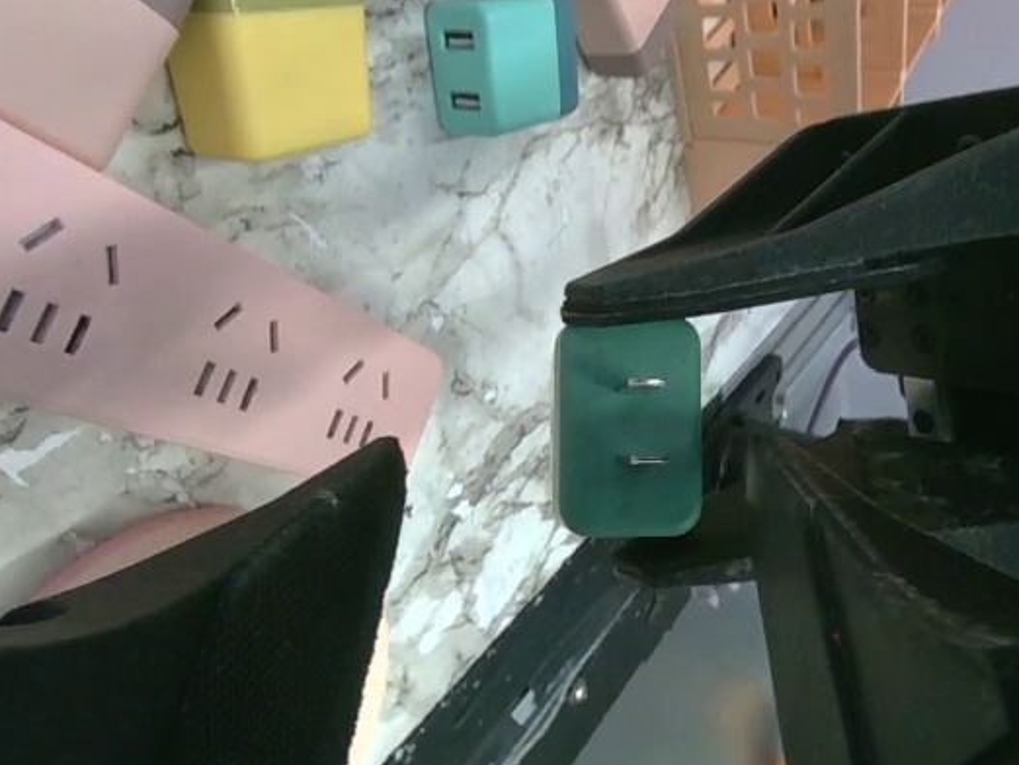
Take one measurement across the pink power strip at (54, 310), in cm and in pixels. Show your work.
Physical size ~ 4.3 cm
Endpoints: (8, 399), (120, 186)
Apparent size = sqrt((120 - 8)**2 + (399 - 186)**2) = 241 px
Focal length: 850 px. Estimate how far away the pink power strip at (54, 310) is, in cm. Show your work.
Distance = focal length * physical size / apparent size = 850 * 4.3 / 241 = 15.2 cm
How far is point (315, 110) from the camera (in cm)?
19.6
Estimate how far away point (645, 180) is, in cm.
40.0
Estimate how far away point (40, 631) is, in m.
0.064
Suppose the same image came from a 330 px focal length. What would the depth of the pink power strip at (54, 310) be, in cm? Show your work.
Distance = focal length * physical size / apparent size = 330 * 4.3 / 241 = 5.9 cm
